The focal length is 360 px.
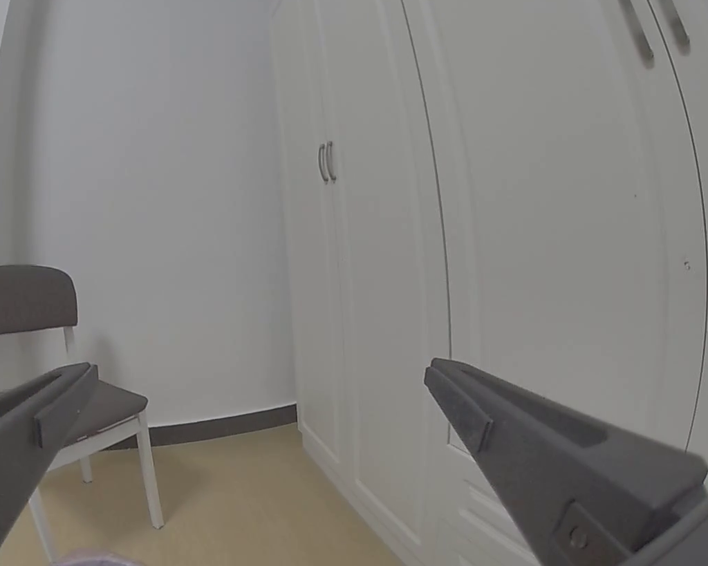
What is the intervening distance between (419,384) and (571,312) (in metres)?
0.36

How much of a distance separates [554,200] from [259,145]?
1.25m

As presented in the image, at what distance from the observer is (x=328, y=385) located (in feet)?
3.68

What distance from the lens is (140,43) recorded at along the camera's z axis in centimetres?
106.6

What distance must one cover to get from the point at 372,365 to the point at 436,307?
28.5cm

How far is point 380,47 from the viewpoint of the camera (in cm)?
65.1

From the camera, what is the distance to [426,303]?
2.305ft

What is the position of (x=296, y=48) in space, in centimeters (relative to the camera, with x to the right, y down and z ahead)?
(-15.7, -75.3, 98.5)

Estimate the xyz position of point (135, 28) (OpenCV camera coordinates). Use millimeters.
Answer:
(-880, -1041, 1040)

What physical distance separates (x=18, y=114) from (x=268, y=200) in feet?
3.64

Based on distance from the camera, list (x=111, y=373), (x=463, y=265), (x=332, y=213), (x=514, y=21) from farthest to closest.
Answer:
(x=111, y=373) > (x=332, y=213) > (x=463, y=265) > (x=514, y=21)

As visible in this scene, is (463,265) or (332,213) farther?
(332,213)

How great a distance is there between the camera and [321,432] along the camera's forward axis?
1.21 meters

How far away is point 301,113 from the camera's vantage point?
1.03 metres

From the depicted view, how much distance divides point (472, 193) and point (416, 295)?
23.8 centimetres

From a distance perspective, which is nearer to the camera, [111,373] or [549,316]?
[549,316]

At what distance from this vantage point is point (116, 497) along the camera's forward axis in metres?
0.96

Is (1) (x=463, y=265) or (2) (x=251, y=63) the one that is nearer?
(1) (x=463, y=265)

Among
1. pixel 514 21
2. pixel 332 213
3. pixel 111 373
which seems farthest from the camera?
pixel 111 373

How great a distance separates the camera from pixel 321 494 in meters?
1.15

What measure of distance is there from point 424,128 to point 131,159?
44.36 inches

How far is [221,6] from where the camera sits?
1.22m

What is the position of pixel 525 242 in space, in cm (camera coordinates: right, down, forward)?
(24.2, -4.8, 50.0)
